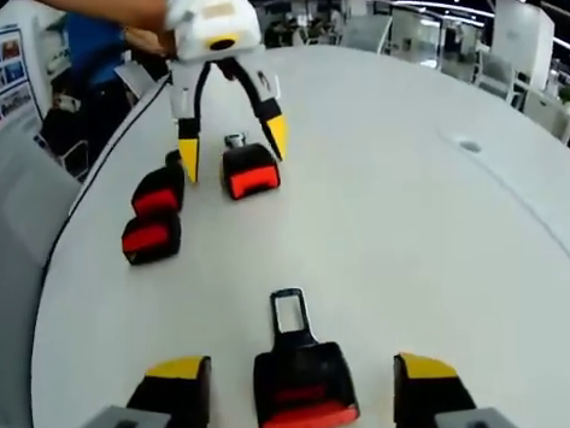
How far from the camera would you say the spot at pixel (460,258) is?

17.2 centimeters

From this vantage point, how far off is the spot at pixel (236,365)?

13.2 centimeters

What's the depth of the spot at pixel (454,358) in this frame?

11.6 centimeters

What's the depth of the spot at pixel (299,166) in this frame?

28.2 centimeters

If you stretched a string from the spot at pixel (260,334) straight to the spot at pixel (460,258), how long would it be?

16.9 centimeters

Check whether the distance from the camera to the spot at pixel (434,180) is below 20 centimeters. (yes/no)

No

